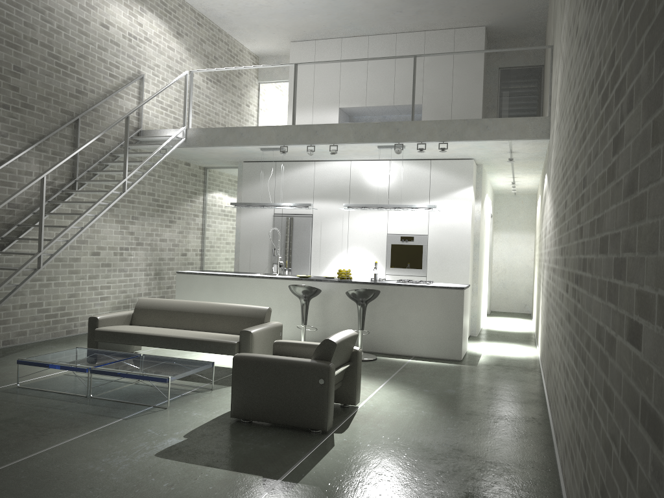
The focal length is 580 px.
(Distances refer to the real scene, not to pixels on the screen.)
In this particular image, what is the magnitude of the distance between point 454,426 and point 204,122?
28.9 ft

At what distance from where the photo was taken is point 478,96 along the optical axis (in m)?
11.5

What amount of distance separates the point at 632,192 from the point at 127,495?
2940 millimetres

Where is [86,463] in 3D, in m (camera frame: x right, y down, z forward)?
(-1.54, 1.35, 3.61)

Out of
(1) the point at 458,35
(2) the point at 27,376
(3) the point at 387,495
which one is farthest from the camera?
(1) the point at 458,35

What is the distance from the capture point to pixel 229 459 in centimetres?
378

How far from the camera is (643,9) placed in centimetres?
163

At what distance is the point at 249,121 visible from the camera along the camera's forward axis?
44.5 feet

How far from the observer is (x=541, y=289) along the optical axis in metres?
8.47

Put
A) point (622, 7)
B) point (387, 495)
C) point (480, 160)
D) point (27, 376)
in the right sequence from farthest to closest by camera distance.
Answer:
point (480, 160) > point (27, 376) > point (387, 495) > point (622, 7)

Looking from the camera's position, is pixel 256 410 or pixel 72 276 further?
pixel 72 276

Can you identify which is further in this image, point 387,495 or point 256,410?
point 256,410

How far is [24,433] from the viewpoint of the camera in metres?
4.13

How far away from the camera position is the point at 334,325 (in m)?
8.14

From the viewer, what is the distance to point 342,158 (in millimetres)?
9978

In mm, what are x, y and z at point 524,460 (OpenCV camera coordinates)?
(1339, 1465, 3991)

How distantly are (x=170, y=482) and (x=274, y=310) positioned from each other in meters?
5.07

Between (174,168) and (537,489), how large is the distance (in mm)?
8870

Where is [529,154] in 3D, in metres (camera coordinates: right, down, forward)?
(3.05, -1.46, 8.89)

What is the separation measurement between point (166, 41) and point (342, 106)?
3.85 meters

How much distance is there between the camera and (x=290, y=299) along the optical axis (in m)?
8.35

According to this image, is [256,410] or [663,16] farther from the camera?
[256,410]

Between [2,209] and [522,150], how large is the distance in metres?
7.18
